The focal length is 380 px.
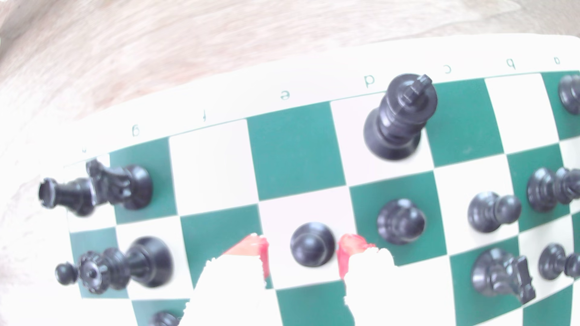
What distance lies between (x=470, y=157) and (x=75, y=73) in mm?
220

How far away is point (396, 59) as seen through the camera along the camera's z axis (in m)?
0.158

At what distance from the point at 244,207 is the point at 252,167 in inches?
0.68

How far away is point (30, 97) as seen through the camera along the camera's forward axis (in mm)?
180

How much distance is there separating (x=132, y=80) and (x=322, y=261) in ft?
0.428

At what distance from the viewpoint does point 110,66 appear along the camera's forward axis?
174 mm

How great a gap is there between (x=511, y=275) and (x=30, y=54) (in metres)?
0.320

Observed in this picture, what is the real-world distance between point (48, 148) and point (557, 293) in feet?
0.976

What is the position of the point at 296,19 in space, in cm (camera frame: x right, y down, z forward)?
(-0.4, -7.2, 16.5)

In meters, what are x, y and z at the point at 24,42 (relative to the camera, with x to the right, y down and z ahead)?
(-0.225, -0.103, 0.190)

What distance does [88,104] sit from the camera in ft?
0.565

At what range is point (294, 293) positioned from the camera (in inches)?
5.92

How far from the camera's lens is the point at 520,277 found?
0.354 feet

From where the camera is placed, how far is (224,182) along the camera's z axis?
159 millimetres

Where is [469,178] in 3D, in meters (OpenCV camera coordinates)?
(0.072, 0.003, 0.149)

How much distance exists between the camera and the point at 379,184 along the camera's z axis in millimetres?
152

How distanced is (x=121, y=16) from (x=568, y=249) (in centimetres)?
28.1

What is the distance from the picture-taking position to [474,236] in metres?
0.146
